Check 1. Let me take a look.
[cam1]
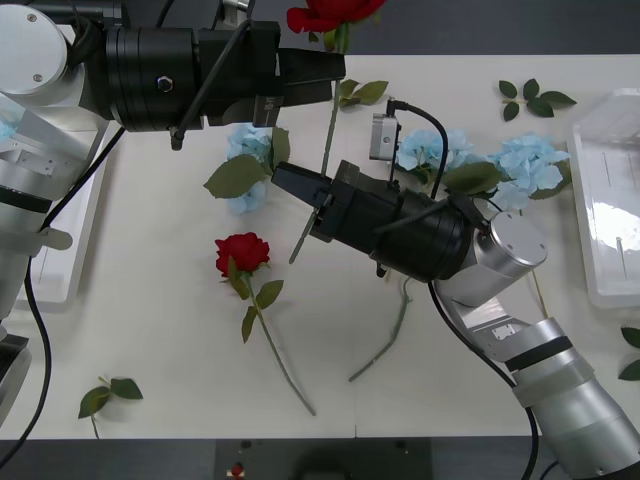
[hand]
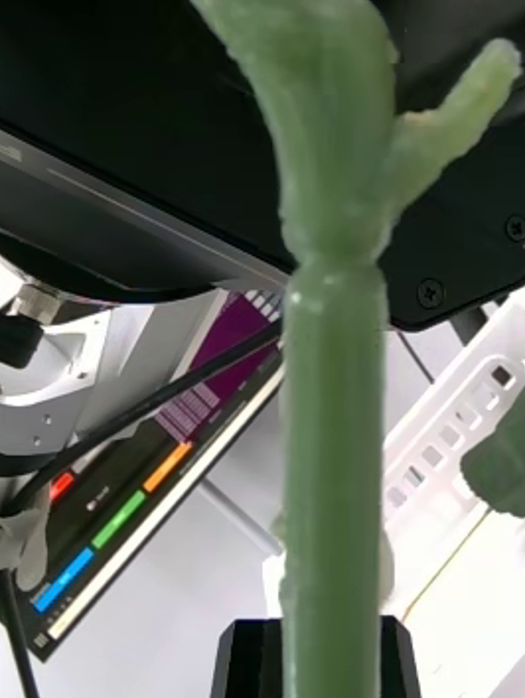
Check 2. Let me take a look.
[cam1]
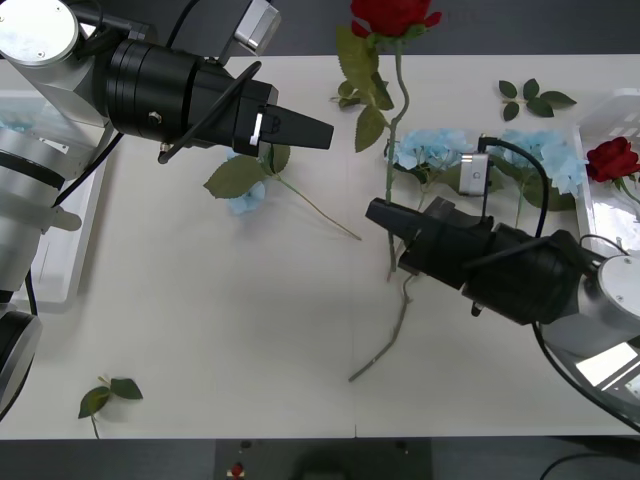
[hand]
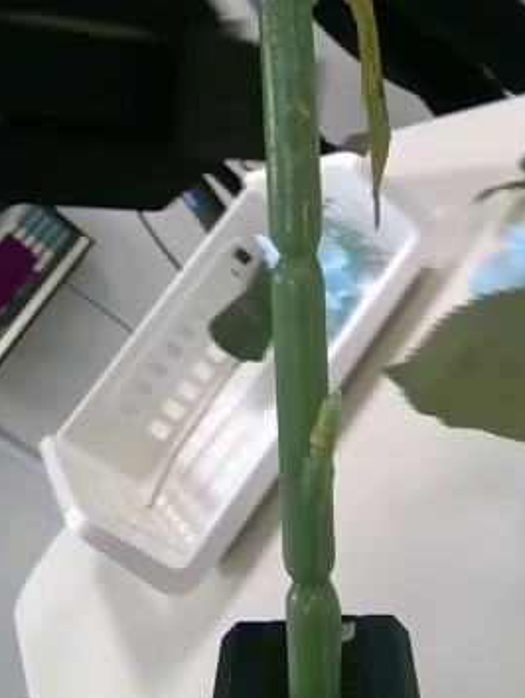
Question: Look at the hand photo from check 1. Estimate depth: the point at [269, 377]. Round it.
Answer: 2.1 metres.

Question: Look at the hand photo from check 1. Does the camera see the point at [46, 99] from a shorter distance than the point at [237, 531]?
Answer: Yep.

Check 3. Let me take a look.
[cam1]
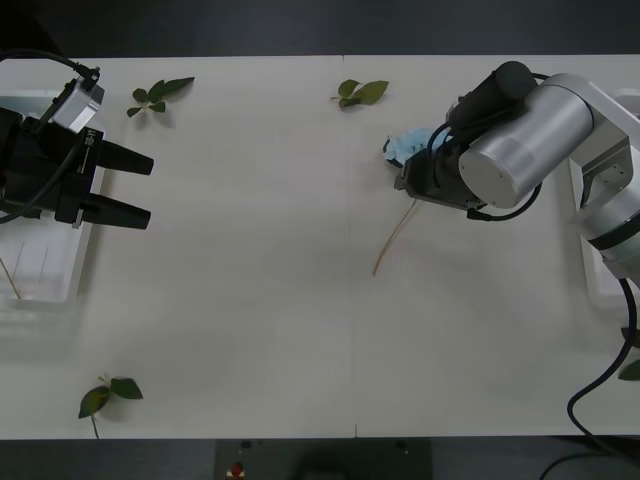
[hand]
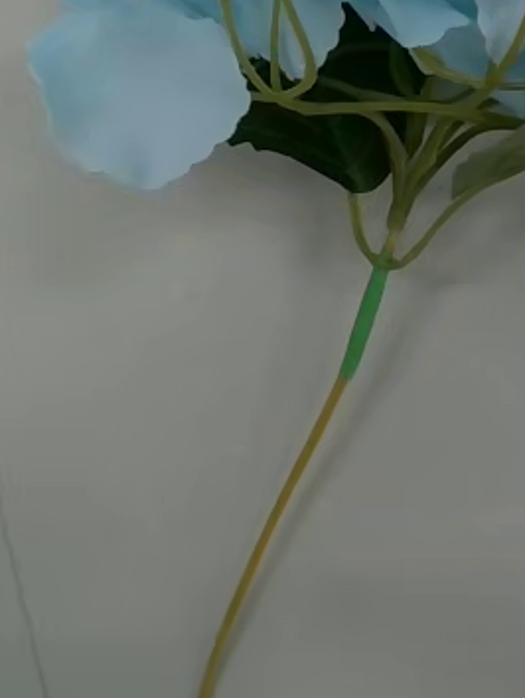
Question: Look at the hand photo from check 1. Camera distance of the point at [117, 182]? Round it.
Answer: 0.1 metres.

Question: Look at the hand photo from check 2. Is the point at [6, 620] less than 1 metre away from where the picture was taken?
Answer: Nope.

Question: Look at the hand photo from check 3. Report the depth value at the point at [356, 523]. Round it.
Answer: 0.2 metres.

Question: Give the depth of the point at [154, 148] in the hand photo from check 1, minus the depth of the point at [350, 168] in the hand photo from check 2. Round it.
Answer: -0.5 metres.

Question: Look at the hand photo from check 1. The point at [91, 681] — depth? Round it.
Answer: 2.4 metres.

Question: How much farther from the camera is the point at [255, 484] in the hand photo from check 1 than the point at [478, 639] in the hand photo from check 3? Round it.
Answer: 2.1 metres.

